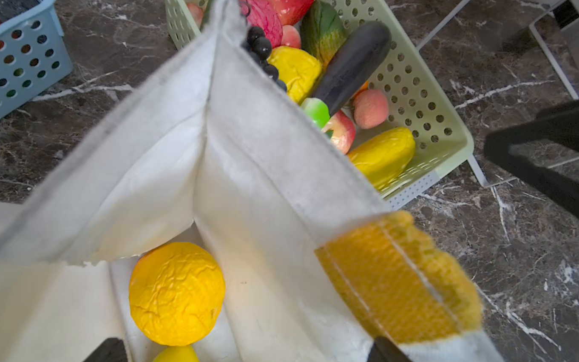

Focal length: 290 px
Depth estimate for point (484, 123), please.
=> 46.9 cm
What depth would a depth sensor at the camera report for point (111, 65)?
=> 28.3 cm
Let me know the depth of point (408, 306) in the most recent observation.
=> 8.7 cm
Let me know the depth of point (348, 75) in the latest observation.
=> 28.6 cm
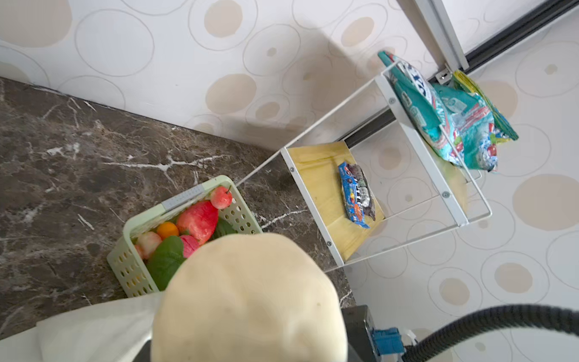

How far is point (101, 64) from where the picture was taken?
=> 39.2 cm
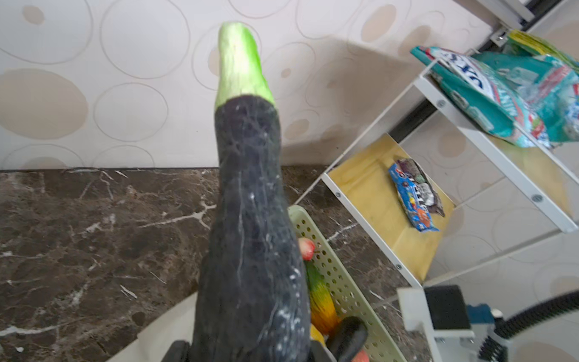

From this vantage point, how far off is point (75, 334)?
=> 28.8 cm
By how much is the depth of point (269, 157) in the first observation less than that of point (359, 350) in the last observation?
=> 33.9 cm
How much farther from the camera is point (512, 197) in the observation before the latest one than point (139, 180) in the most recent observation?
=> 23.6 cm
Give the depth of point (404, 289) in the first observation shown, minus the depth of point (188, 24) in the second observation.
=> -31.8 cm
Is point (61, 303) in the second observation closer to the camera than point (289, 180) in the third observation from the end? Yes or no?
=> no
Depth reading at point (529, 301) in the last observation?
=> 64.3 cm
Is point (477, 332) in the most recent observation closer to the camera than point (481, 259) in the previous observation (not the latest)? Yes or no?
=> yes
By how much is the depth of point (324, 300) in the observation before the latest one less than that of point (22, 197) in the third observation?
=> 24.8 cm
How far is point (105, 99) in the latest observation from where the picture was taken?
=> 35.7 cm
